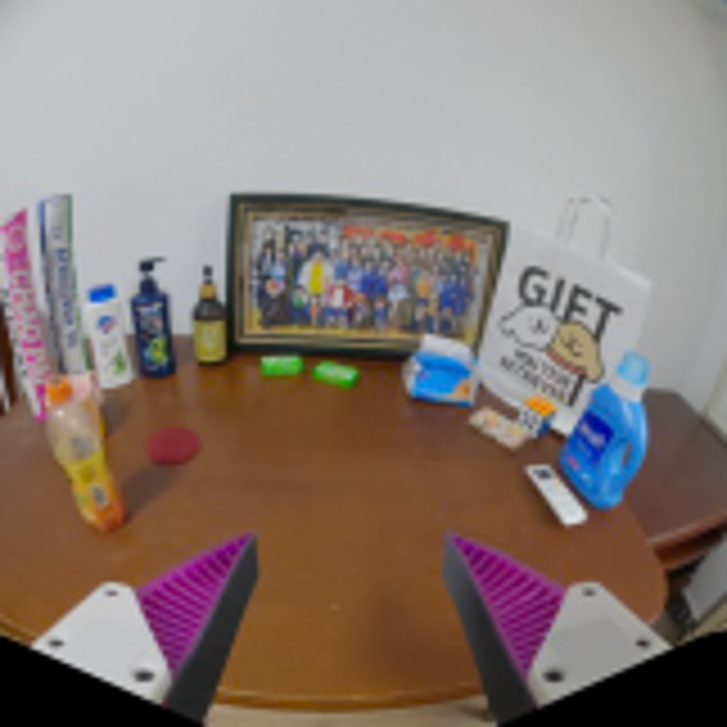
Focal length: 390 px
Q: closer one? point (142,155) / the round wooden table seen at (322,498)
Tell me briefly.
A: The round wooden table seen at (322,498) sits closer.
Q: How far from the camera would you say the dark bottle seen at (209,322) is? Round it. Tell me briefly.
A: 74 cm or so.
Q: Which one is less deep in the scene, point (291,647) or point (526,498)? Tell me briefly.
A: Point (291,647).
